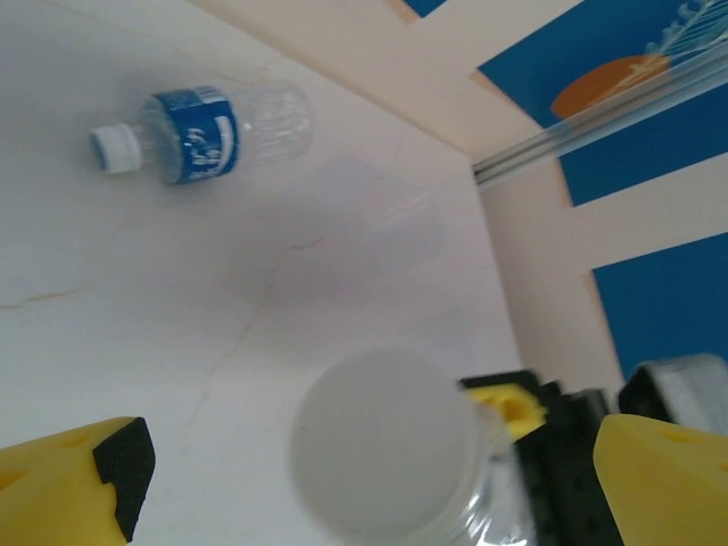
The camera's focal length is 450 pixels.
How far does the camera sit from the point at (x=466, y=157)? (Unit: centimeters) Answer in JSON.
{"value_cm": 79.8}
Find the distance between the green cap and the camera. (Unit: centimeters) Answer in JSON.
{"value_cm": null}
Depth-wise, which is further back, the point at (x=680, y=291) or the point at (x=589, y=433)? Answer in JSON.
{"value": "point at (x=680, y=291)"}
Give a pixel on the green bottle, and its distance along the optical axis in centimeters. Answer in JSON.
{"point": null, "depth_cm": null}
